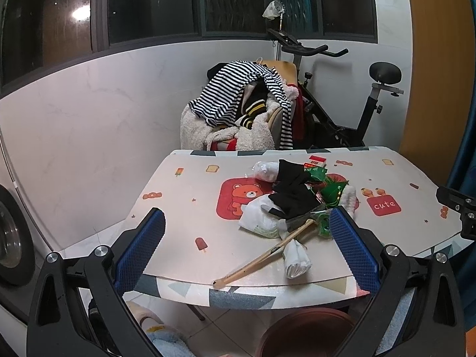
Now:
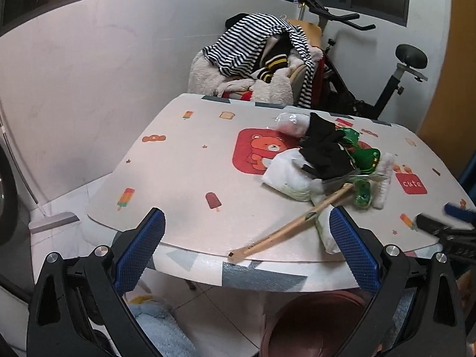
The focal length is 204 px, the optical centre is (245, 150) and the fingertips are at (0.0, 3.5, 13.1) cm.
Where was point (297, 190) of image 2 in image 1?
[266, 230]
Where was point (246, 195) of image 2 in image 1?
[227, 238]
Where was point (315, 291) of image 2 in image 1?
[283, 308]
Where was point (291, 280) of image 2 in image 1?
[263, 300]
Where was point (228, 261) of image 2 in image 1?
[213, 288]
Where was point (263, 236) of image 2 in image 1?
[239, 268]
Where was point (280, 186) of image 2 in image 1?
[253, 228]
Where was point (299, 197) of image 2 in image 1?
[270, 235]
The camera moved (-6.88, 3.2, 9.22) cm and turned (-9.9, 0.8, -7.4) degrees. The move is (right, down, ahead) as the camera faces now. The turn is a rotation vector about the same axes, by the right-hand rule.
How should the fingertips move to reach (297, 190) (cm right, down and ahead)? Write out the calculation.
In image 1: (266, 230)
Lens distortion: small
Without the rotation = (266, 230) rotated by (9.9, -0.8, 7.4) degrees = (254, 193)
Shift in x = 254 - 297 = -43 px
Pixels from centre = 254 - 245 = 9 px
Depth = (focal length × move right - pixels from centre × move ahead) / shift = (204 × (-6.88) - 9 × 9.22) / (-43) = (-1403.52 - 82.98) / (-43) = -1486.5 / (-43) = 34.6 cm
Right of the camera ≈ 9.1 cm
Down from the camera ≈ 7.1 cm
Offset = (right, down, depth) - fingertips = (9.1, 7.1, 34.6) - (0.0, 3.5, 13.1) = (9.1, 3.6, 21.5) cm
Is that point where the fingertips would close? no
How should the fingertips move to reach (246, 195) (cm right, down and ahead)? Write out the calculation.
In image 1: (227, 238)
Lens distortion: too large to triangulate
Estimated depth ≈ 35.7 cm
Right of the camera ≈ 0.2 cm
Down from the camera ≈ 8.1 cm
Offset = (right, down, depth) - fingertips = (0.2, 8.1, 35.7) - (0.0, 3.5, 13.1) = (0.2, 4.6, 22.6) cm
Is that point where the fingertips would close? no
